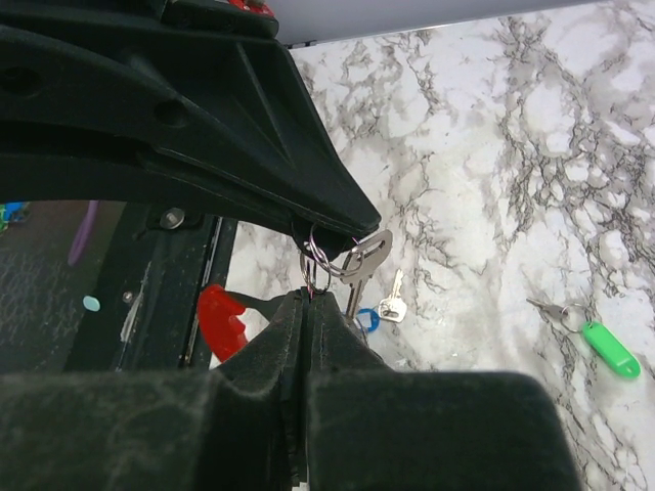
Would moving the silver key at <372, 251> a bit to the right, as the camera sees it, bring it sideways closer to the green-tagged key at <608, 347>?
Yes
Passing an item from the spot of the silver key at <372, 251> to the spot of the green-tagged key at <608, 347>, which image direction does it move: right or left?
Right
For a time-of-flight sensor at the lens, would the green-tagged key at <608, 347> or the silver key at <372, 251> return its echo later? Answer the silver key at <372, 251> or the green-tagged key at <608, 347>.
The green-tagged key
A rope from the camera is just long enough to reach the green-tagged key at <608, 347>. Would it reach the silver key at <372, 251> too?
Yes
